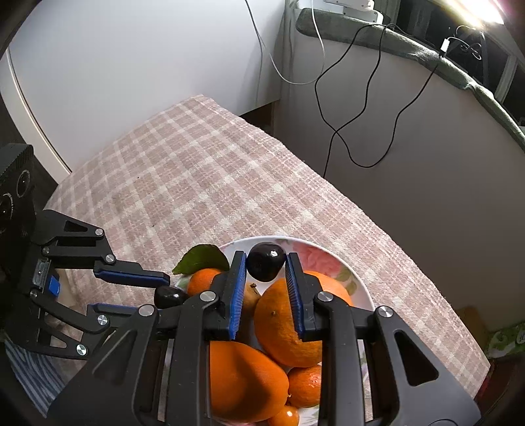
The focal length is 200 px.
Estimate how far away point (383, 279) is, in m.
0.18
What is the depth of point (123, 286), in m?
0.17
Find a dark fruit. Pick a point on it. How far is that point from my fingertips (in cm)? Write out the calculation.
Where the fingertips would meet: pixel (265, 262), depth ≈ 12.9 cm
Dark fruit: pixel (266, 258), depth ≈ 11.4 cm
Forward = object depth − fingertip depth = 11.4 − 12.9 = -1.5 cm
Right of the fingertips ≈ 0.1 cm
Down from the fingertips ≈ -0.7 cm
Distance = √(forward² + right² + down²) = √((-1.5)² + 0.1² + (-0.7)²) = 1.7 cm
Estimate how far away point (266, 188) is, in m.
0.24
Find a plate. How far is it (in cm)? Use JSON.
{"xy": [314, 258], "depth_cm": 16.8}
